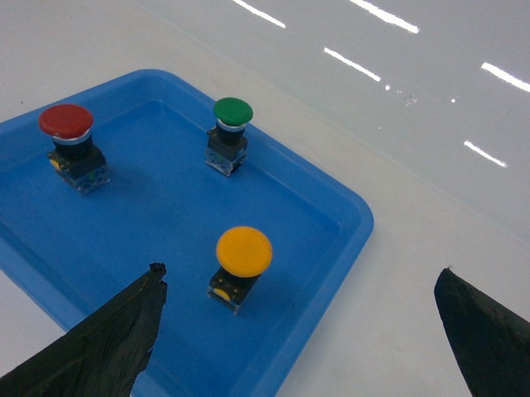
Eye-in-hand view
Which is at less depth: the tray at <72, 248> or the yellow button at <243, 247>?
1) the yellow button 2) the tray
1
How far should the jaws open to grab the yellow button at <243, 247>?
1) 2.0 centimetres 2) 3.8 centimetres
2
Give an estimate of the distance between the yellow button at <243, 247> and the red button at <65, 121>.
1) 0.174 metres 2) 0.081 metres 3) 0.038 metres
1
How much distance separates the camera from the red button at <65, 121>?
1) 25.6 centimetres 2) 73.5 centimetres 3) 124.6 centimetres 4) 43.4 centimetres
1
